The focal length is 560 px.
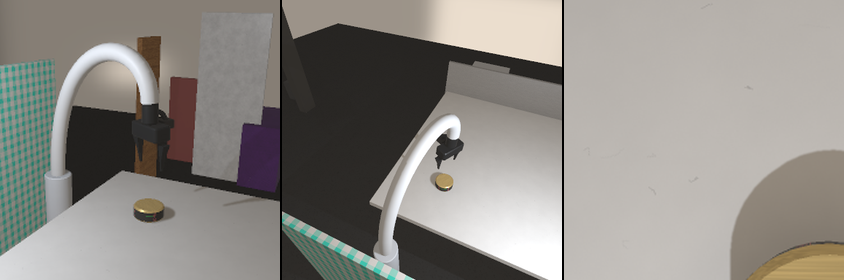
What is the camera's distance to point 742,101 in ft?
0.824

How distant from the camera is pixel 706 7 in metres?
0.262

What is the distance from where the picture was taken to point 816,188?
0.239 m

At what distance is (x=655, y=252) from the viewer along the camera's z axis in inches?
9.81

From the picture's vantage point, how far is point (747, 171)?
246 millimetres

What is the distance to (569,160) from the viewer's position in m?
0.264

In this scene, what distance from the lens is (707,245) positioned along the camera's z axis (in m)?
0.245

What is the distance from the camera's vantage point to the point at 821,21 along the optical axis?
0.819ft
